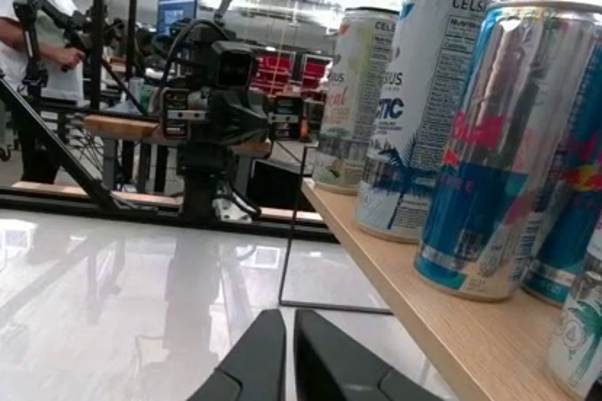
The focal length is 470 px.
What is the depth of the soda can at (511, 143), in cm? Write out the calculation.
Actual size ≈ 4.7 cm
Edges: (455, 123), (553, 159)
Size in the image = √((553 - 455)² + (159 - 123)²) = 104 px
Depth = focal length × actual size / size in the image = 470 × 4.7 / 104 = 21.2 cm
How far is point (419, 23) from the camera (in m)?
0.28
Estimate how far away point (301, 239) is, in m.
0.75
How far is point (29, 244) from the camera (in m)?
0.58
